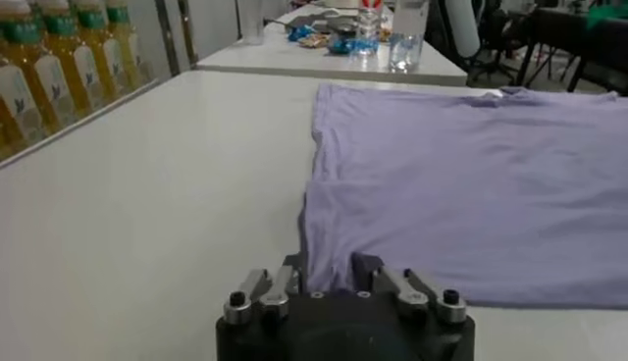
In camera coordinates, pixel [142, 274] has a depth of 0.201 metres.
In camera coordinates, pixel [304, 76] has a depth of 0.507 metres.
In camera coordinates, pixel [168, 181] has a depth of 0.276 metres.
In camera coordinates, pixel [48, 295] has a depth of 0.188 metres.
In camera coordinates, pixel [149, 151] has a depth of 0.313 metres.
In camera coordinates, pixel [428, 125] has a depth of 0.363 metres.
